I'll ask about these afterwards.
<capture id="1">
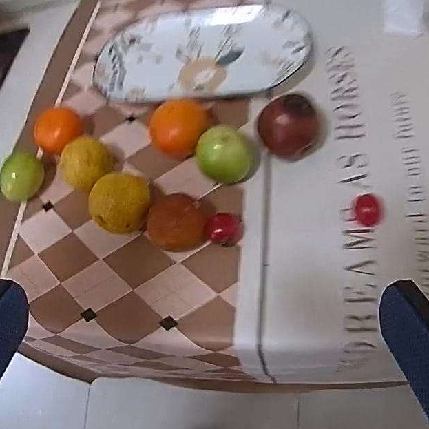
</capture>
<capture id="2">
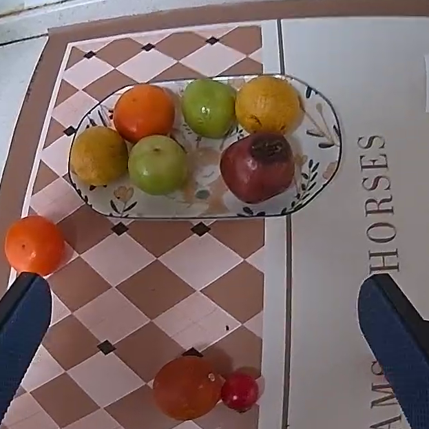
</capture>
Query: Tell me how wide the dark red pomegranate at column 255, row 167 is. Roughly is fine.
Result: Around 6 centimeters across.
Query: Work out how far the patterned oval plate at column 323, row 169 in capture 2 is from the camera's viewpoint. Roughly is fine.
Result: It's roughly 39 centimeters from the lens.
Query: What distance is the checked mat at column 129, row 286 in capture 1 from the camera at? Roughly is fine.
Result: I'd estimate 40 centimeters.
